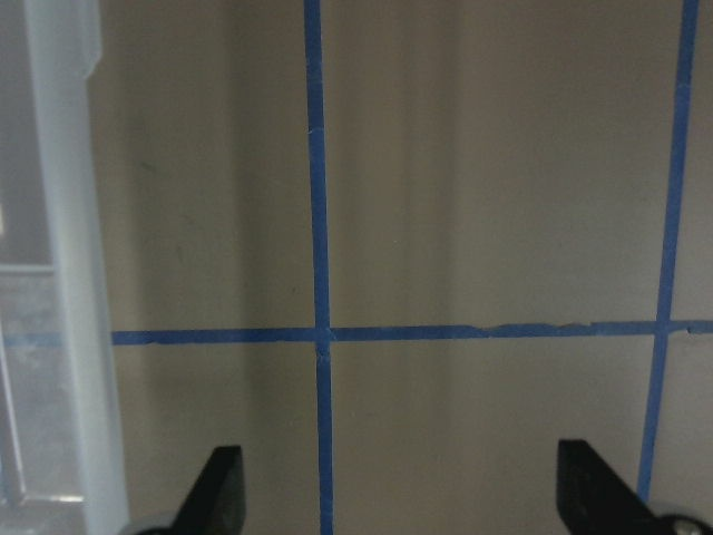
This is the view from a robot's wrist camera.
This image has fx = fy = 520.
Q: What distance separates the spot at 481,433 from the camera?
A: It's 37.9 centimeters away.
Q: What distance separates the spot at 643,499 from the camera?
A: It's 39.6 centimeters away.
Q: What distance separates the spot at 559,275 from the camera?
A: It's 35.6 centimeters away.
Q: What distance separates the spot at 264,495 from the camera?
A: It's 38.4 centimeters away.
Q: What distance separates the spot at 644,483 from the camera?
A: It's 39.3 centimeters away.
